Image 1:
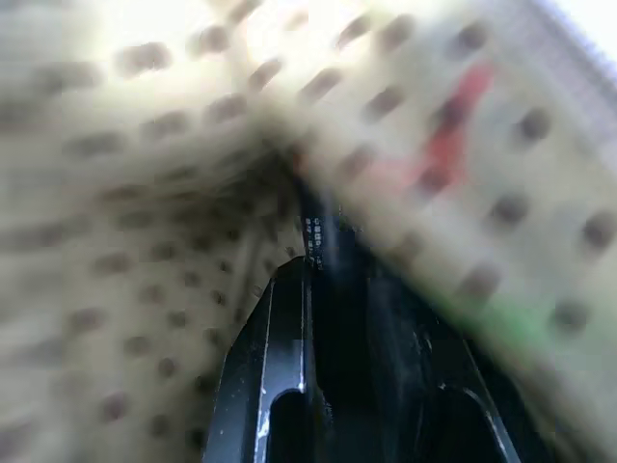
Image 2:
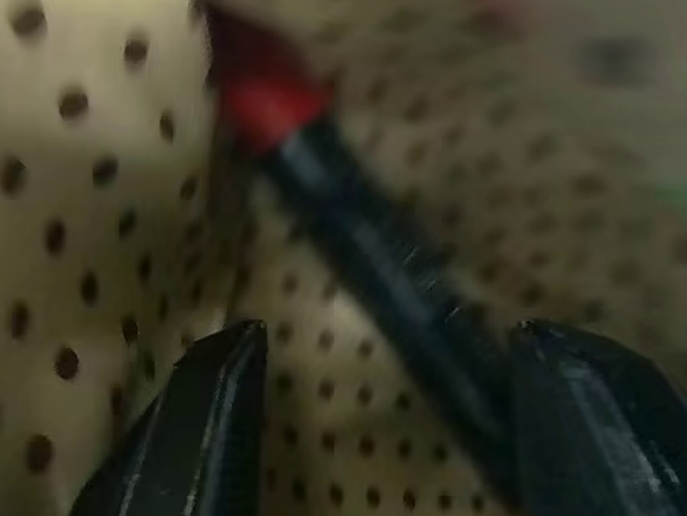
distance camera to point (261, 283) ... 0.125 meters
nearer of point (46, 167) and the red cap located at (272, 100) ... Point (46, 167)
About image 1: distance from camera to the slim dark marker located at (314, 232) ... 0.079 meters
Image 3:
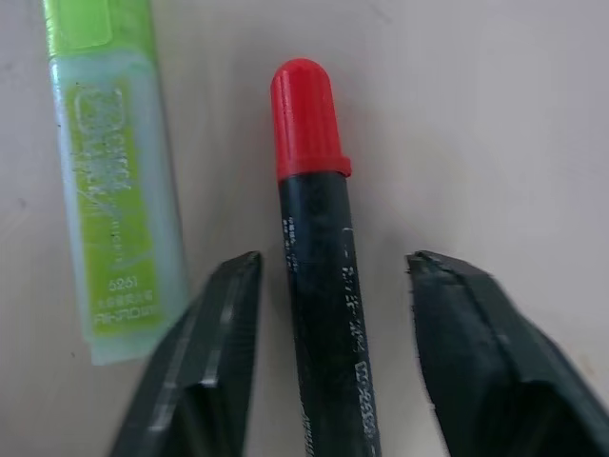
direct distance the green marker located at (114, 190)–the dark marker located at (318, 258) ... 0.052 meters
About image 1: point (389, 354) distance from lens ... 0.063 meters
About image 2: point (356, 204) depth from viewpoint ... 0.115 meters
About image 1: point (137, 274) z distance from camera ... 0.067 meters
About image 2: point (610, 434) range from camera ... 0.068 meters
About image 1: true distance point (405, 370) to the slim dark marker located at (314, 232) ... 0.032 meters
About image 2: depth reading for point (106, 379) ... 0.079 meters
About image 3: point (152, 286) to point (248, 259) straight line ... 0.024 meters
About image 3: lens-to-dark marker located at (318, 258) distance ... 0.093 meters
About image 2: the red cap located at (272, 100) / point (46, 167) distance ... 0.044 meters
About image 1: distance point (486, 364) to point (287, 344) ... 0.033 meters
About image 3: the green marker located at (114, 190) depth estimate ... 0.089 meters
